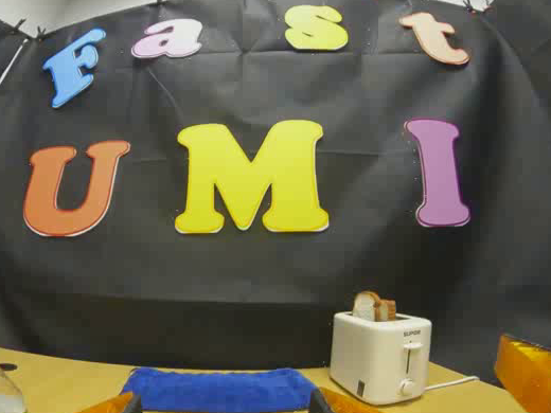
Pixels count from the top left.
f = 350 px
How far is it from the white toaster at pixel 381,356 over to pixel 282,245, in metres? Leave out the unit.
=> 0.336
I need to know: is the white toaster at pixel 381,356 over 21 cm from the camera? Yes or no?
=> Yes.
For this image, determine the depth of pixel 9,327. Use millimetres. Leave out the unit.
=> 593
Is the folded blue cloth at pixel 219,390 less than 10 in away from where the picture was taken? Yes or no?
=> No.
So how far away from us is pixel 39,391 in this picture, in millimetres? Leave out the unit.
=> 369
